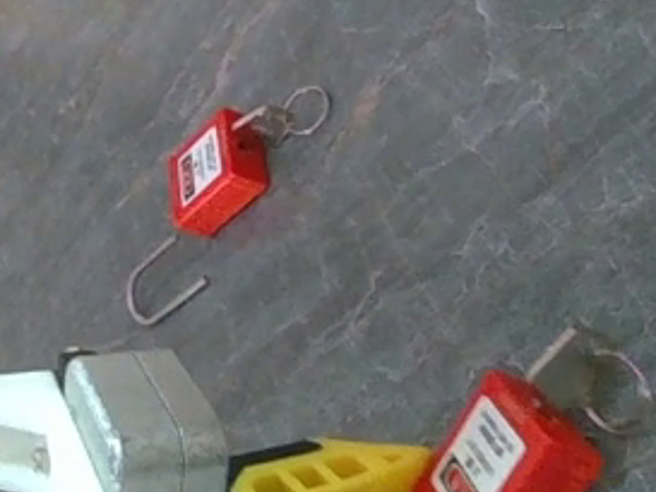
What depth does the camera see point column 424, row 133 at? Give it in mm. I'd say 341 mm.
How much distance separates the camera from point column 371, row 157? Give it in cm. Somewhere near 36.0 cm.
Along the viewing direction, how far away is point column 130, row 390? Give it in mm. About 193 mm from the camera.
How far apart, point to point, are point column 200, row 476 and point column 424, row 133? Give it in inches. About 7.4 in apart.
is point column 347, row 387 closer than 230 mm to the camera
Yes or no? no
